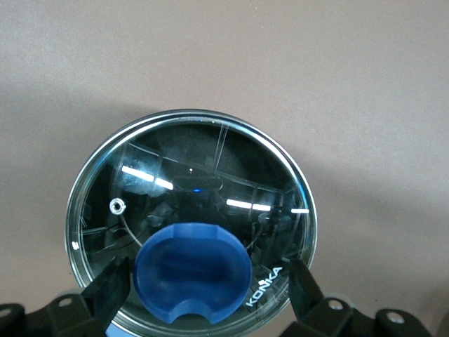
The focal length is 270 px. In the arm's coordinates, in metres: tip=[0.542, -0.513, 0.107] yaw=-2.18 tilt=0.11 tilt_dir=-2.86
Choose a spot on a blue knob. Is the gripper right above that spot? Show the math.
Blue knob: pixel (192, 271)
Where the gripper would land: (209, 274)
Offset right in the image ≈ -0.009 m
Offset up in the image ≈ 0.012 m
Image right, in the arm's axes = (cos(yaw), sin(yaw)) = (cos(-2.18), sin(-2.18)) = (-0.572, -0.820)
Image up, in the arm's axes = (-sin(yaw), cos(yaw)) = (0.820, -0.572)
Move = offset right · image right + offset up · image up = -0.009 · (-0.572, -0.820) + 0.012 · (0.820, -0.572) = (0.015, 0.001) m
New position = tip + move = (0.542, -0.513) + (0.015, 0.001) = (0.557, -0.512) m
Distance to move = √(0.015² + 0.001²) = 0.015 m
Lined up (within 0.02 m)? 0.015 < 0.02, so yes
